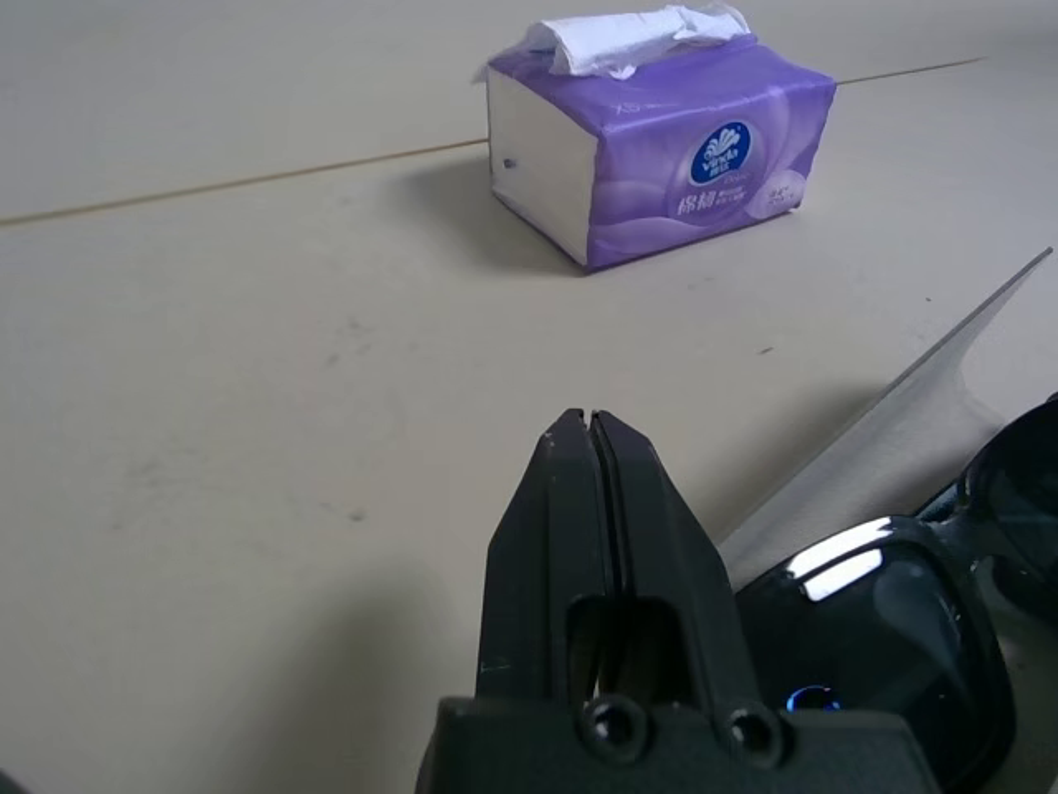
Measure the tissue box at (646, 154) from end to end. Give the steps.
Actual span ≈ 14.7 cm
Edge pixels: (492, 166), (819, 141)
Span in pixels = √((819 − 492)² + (166 − 141)²) = 328 px
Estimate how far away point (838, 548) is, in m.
0.131
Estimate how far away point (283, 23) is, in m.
0.559
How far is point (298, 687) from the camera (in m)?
0.150
